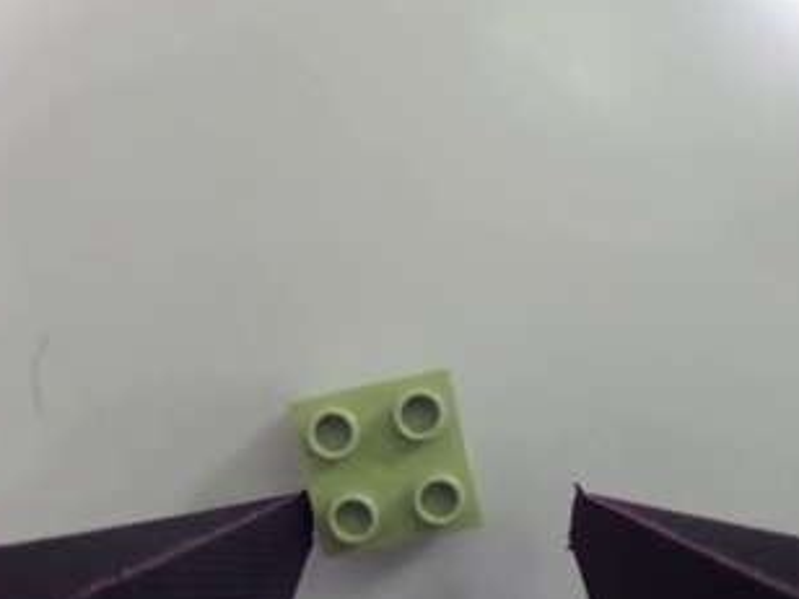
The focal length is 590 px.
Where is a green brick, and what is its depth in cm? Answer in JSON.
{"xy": [387, 460], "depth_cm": 11.2}
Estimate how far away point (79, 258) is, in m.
0.12
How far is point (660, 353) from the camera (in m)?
0.13
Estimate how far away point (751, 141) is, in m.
0.14
